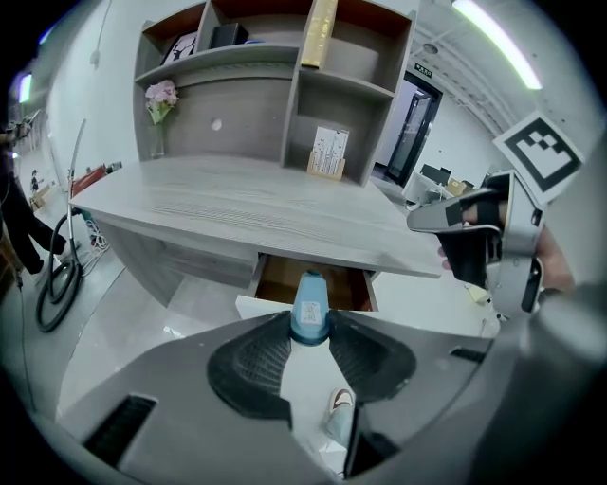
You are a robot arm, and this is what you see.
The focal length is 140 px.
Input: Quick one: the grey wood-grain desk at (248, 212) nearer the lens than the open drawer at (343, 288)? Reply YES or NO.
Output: YES.
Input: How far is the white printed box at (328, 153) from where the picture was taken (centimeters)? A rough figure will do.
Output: 36 cm.
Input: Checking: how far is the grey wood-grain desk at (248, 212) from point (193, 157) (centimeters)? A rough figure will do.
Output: 43 cm.
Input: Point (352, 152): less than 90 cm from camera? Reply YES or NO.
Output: YES.
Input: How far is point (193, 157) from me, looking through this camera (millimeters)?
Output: 371 mm.
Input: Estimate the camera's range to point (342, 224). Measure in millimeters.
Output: 208 mm.
